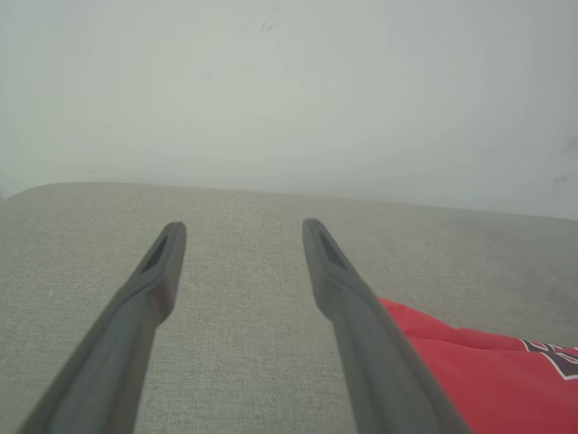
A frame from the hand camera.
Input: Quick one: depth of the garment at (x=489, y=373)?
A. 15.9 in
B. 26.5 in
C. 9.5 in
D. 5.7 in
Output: C. 9.5 in
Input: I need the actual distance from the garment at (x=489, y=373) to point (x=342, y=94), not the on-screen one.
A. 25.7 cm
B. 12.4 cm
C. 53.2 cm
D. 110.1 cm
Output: C. 53.2 cm
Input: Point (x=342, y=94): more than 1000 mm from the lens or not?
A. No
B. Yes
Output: A. No
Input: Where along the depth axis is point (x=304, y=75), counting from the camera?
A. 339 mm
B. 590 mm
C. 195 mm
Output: B. 590 mm
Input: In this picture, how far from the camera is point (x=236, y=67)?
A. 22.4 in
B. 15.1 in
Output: A. 22.4 in
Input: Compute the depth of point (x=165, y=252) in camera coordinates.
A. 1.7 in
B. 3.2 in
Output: B. 3.2 in
